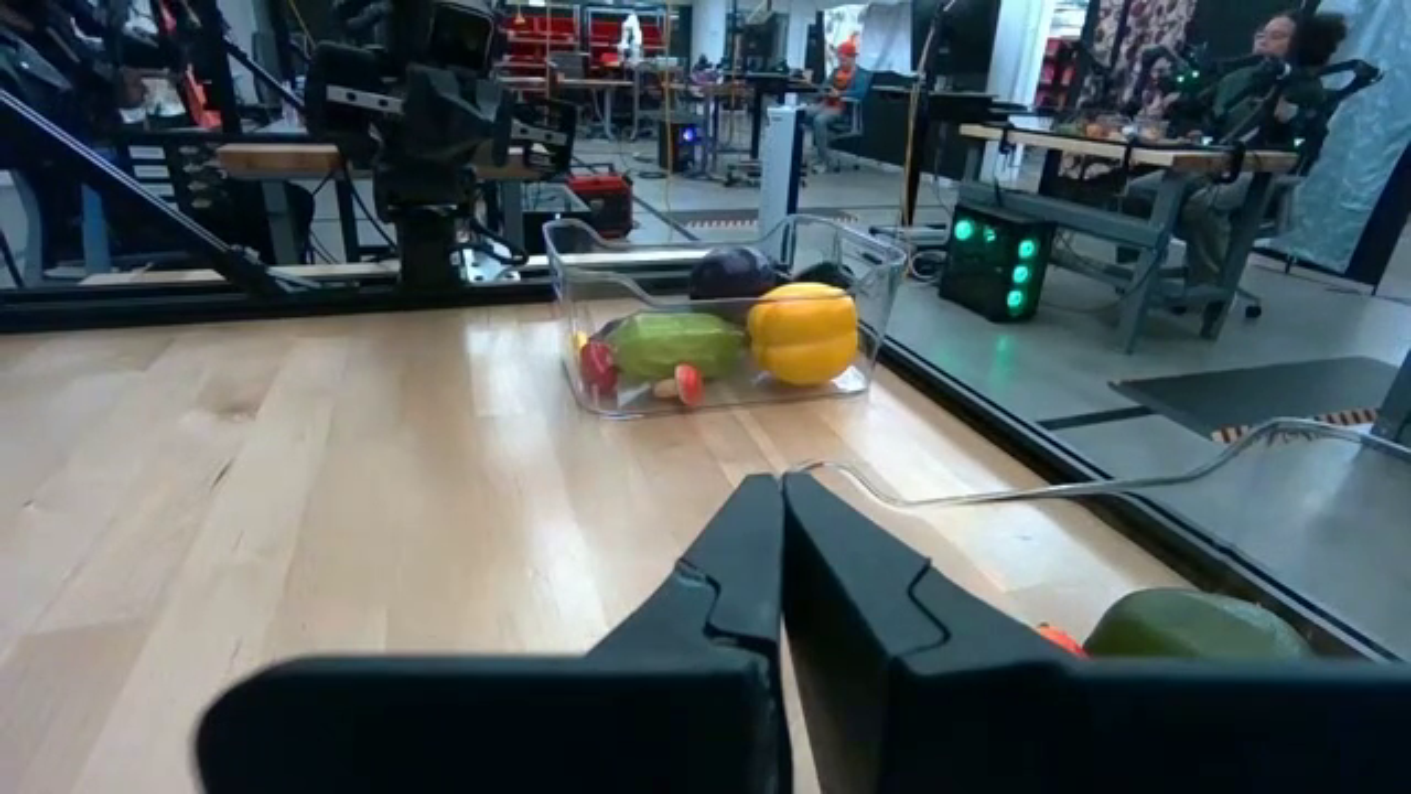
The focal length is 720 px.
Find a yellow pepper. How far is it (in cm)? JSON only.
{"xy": [805, 312], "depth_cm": 54.2}
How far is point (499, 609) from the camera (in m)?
0.315
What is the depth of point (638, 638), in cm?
6.3
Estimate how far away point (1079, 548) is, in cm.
37.9
